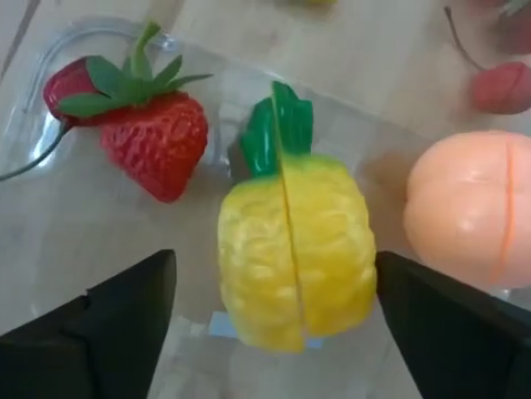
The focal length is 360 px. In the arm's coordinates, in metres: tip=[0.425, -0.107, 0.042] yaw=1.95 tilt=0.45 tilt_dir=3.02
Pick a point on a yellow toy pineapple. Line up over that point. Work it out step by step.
Yellow toy pineapple: at (297, 237)
Where the gripper would land: (277, 265)
Error right in the image ≈ 0.000 m
Error up in the image ≈ 0.010 m
Image right, in the arm's axes = (cos(yaw), sin(yaw)) = (cos(1.95), sin(1.95)) = (-0.370, 0.929)
Image up, in the arm's axes = (-sin(yaw), cos(yaw)) = (-0.929, -0.370)
Move = error right × image right + error up × image up = 0.000 × (-0.370, 0.929) + 0.010 × (-0.929, -0.370) = (-0.009, -0.004) m
Goal = tip + move = (0.425, -0.107) + (-0.009, -0.004) = (0.416, -0.111) m
Length of the move = √((-0.009)² + (-0.004)²) = 0.010 m
Already lined up (within 0.02 m)? 0.010 < 0.02, so yes
